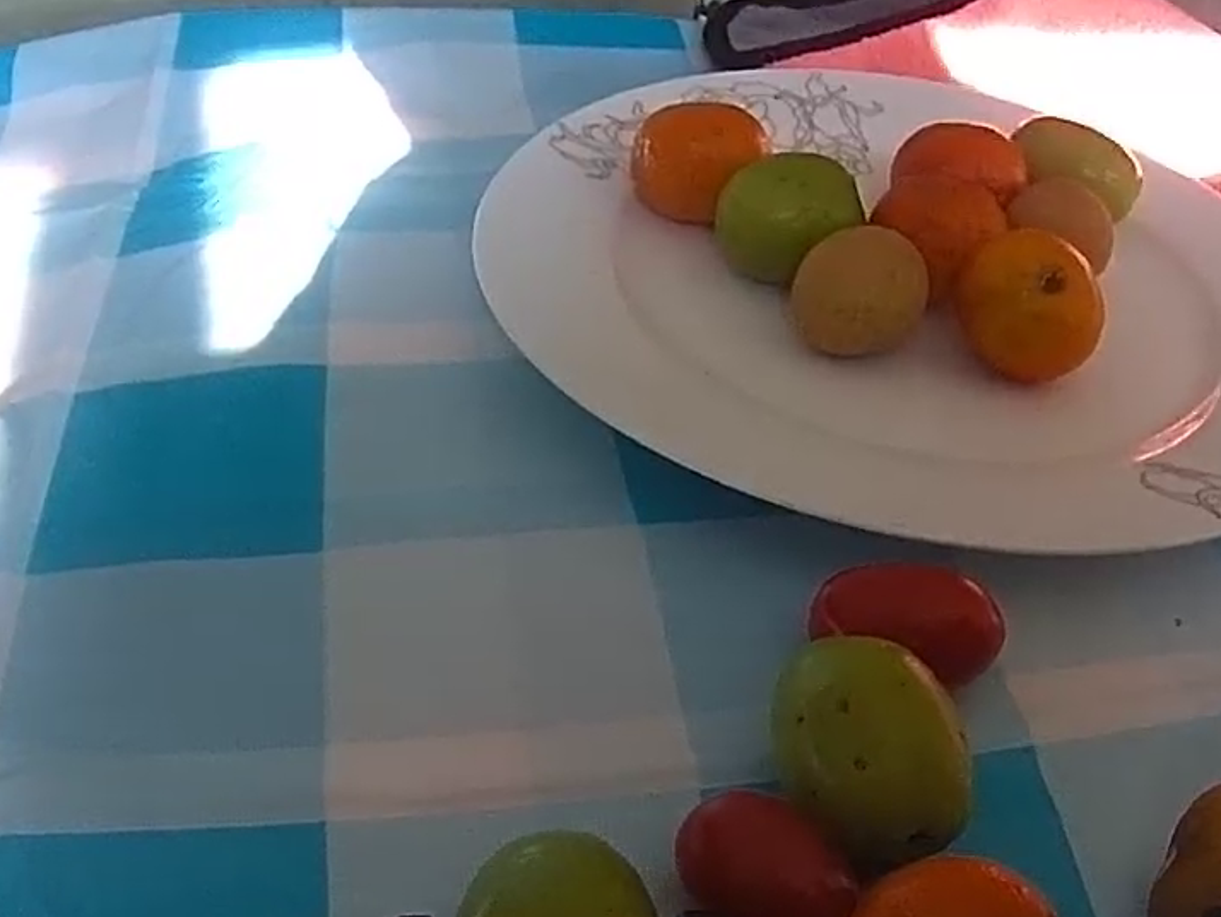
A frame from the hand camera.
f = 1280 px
Moving the green mango-shaped fruit seen at (x=869, y=748) away from the photo's centre by pushing: which side is the pusher on, right or left? Answer: Left.
Should someone behind the camera, looking the same way, grab the green mango-shaped fruit seen at (x=869, y=748) with their left or right hand to avoid reaching across their body? Answer: Right.
